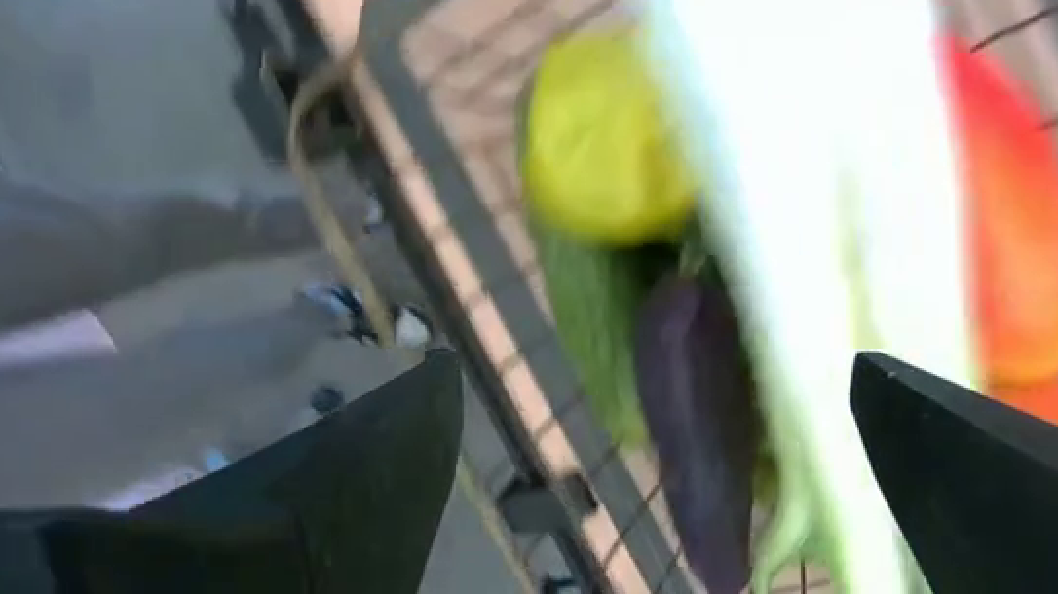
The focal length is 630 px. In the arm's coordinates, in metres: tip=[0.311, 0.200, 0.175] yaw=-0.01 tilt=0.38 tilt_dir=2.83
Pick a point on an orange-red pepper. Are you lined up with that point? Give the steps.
Orange-red pepper: pixel (1012, 246)
Spot straight below the gripper: (786, 214)
Gap right in the image ≈ 0.068 m
Gap up in the image ≈ 0.011 m, after correcting for the viewing angle (in raw pixels, the point is below the landing spot)
Image right, in the arm's axes = (cos(yaw), sin(yaw)) = (cos(-0.01), sin(-0.01)) = (1.000, -0.010)
Image up, in the arm's axes = (-sin(yaw), cos(yaw)) = (0.010, 1.000)
Move = gap right · image right + gap up · image up = 0.068 · (1.000, -0.010) + 0.011 · (0.010, 1.000) = (0.068, 0.010) m
New position = tip + move = (0.311, 0.200) + (0.068, 0.010) = (0.379, 0.210) m
Distance to move = √(0.068² + 0.010²) = 0.069 m
Lined up (within 0.02 m)? 0.069 ≥ 0.02, so no
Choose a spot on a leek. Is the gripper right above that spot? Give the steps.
Leek: pixel (807, 166)
Spot straight below the gripper: (786, 214)
Gap right in the image ≈ 0.018 m
Gap up in the image ≈ 0.034 m
Image right, in the arm's axes = (cos(yaw), sin(yaw)) = (cos(-0.01), sin(-0.01)) = (1.000, -0.010)
Image up, in the arm's axes = (-sin(yaw), cos(yaw)) = (0.010, 1.000)
Move = gap right · image right + gap up · image up = 0.018 · (1.000, -0.010) + 0.034 · (0.010, 1.000) = (0.018, 0.034) m
New position = tip + move = (0.311, 0.200) + (0.018, 0.034) = (0.329, 0.234) m
Distance to move = √(0.018² + 0.034²) = 0.038 m
Lined up (within 0.02 m)? 0.038 ≥ 0.02, so no
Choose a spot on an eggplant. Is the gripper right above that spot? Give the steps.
Eggplant: pixel (694, 421)
Spot straight below the gripper: (786, 214)
Gap right in the image ≈ -0.012 m
Gap up in the image ≈ -0.047 m
Image right, in the arm's axes = (cos(yaw), sin(yaw)) = (cos(-0.01), sin(-0.01)) = (1.000, -0.010)
Image up, in the arm's axes = (-sin(yaw), cos(yaw)) = (0.010, 1.000)
Move = gap right · image right + gap up · image up = -0.012 · (1.000, -0.010) + (-0.047) · (0.010, 1.000) = (-0.012, -0.047) m
New position = tip + move = (0.311, 0.200) + (-0.012, -0.047) = (0.299, 0.153) m
Distance to move = √((-0.012)² + (-0.047)²) = 0.049 m
Lined up (within 0.02 m)? 0.049 ≥ 0.02, so no
